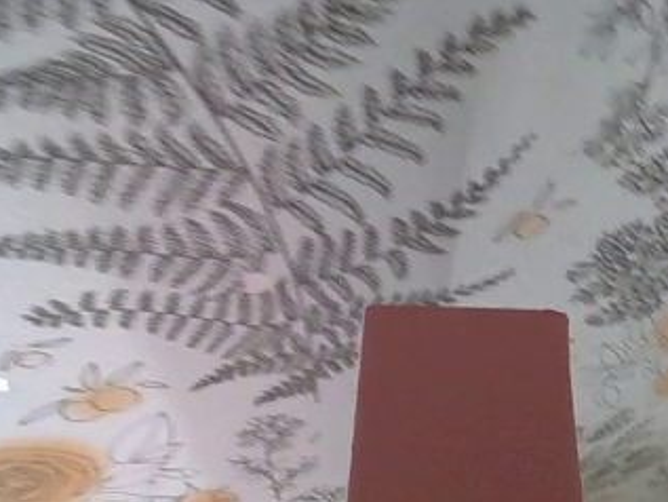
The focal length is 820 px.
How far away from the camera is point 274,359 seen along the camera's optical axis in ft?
0.629

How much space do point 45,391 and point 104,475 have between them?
0.155 feet

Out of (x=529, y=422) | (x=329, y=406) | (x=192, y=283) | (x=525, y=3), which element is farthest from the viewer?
(x=329, y=406)

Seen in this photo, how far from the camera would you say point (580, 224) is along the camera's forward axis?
17.6cm

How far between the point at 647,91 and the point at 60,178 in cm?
10.2

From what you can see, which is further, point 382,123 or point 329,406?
point 329,406

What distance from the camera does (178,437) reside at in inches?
8.31

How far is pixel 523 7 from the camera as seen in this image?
12.6 cm

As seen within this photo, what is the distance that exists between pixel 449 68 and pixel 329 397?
0.350ft

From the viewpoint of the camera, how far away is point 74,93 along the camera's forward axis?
0.122 metres

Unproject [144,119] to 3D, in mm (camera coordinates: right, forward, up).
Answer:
(-28, 129, 20)

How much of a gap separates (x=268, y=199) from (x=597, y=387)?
0.148 metres

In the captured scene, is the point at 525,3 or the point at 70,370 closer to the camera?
the point at 525,3

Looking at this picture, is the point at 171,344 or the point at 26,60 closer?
the point at 26,60

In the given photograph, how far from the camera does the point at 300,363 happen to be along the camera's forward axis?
0.196 metres

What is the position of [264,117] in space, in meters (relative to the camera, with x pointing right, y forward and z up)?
(-0.011, 0.133, 0.021)

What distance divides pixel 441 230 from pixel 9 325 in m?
0.084

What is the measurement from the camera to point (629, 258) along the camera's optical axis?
0.192 meters

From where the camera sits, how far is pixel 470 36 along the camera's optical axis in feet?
0.421

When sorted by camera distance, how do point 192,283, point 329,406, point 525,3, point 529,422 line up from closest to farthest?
1. point 529,422
2. point 525,3
3. point 192,283
4. point 329,406

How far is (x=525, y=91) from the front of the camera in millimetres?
141

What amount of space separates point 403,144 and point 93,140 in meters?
0.050

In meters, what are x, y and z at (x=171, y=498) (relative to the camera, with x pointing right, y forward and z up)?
(-0.046, 0.240, -0.071)
